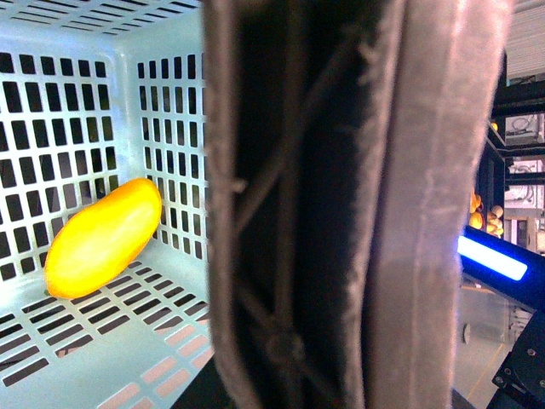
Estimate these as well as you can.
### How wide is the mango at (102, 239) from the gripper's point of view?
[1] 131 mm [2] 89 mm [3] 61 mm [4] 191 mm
[3]

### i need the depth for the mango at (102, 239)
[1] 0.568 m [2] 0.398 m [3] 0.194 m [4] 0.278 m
[4]

